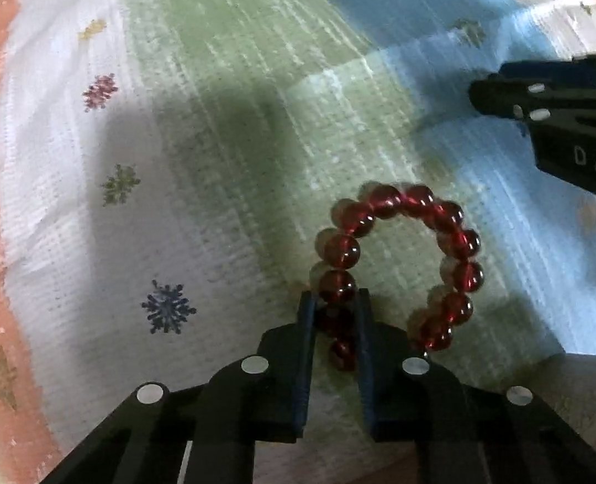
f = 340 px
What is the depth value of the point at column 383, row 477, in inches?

4.3 inches

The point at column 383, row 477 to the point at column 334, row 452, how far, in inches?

0.9 inches

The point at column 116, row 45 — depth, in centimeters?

15.0 centimeters

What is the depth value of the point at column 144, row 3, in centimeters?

15.4 centimeters

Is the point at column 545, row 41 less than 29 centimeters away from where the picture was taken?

Yes

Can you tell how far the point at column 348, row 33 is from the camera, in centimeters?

14.1 centimeters

